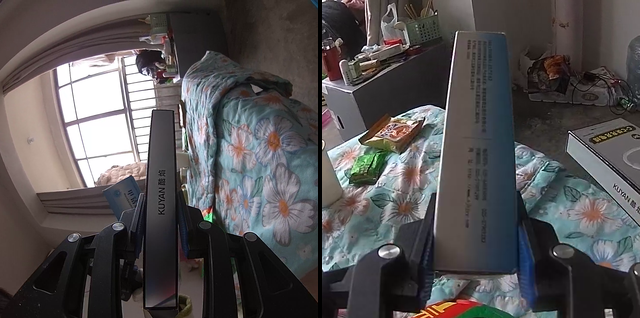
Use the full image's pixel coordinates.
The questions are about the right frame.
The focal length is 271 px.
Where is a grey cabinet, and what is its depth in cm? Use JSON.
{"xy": [384, 100], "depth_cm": 108.0}
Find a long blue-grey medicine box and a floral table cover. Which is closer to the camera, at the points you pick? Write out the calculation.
Long blue-grey medicine box: pixel (478, 144), depth ≈ 11.0 cm
Floral table cover: pixel (392, 206), depth ≈ 34.0 cm
Compare the depths: 11.0 < 34.0
Closer: long blue-grey medicine box
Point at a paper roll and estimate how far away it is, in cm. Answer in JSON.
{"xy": [568, 4], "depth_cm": 125.7}
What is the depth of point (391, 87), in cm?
109.3
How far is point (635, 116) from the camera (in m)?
1.243
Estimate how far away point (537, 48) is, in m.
1.710
